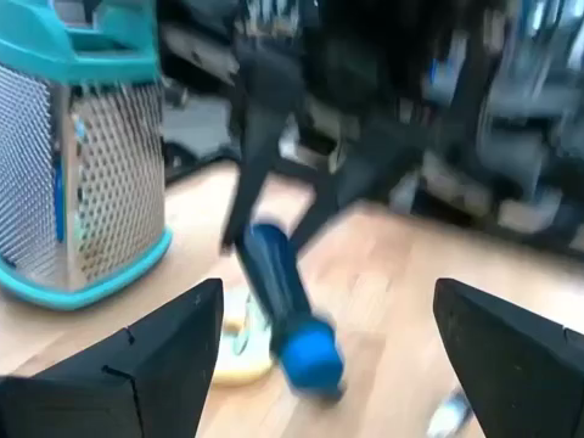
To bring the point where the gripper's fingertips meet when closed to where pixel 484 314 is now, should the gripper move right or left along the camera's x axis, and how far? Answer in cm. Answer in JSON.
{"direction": "right", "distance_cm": 3.1}

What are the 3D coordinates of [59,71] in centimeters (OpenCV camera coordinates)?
(-14.4, -9.1, 24.1)

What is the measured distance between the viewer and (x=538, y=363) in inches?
2.67

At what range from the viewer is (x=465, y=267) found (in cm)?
50.1

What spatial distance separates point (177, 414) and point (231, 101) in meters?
0.167

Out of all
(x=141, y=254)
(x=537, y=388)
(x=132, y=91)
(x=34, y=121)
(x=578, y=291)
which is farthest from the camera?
(x=578, y=291)

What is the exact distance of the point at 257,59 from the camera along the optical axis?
0.172 m

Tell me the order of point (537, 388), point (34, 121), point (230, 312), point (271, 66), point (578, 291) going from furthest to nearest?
point (578, 291) → point (230, 312) → point (34, 121) → point (271, 66) → point (537, 388)

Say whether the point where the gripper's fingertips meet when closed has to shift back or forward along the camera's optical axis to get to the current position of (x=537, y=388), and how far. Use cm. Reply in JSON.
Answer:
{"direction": "back", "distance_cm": 4.1}

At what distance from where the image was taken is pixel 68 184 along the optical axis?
279mm

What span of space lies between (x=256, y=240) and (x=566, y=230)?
21.90 inches

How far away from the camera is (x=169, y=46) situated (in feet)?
0.613

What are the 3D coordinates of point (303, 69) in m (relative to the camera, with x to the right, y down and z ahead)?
(0.005, -0.065, 0.173)

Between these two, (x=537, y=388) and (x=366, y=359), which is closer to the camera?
(x=537, y=388)

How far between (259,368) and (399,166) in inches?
7.87

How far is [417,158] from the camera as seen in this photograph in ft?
0.546

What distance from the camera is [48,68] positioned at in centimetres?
24.0

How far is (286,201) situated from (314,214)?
42.7cm

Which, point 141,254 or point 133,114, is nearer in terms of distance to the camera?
point 133,114

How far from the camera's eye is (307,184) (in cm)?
65.8

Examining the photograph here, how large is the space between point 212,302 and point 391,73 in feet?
0.442

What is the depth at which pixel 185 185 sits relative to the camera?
584 mm

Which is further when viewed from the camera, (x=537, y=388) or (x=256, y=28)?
(x=256, y=28)

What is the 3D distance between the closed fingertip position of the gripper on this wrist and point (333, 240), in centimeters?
40.1

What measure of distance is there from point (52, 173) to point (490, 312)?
0.288 m

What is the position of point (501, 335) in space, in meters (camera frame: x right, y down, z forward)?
(0.042, 0.023, 0.078)

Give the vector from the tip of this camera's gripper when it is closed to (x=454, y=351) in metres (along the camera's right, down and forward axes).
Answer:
(0.030, 0.012, -0.013)
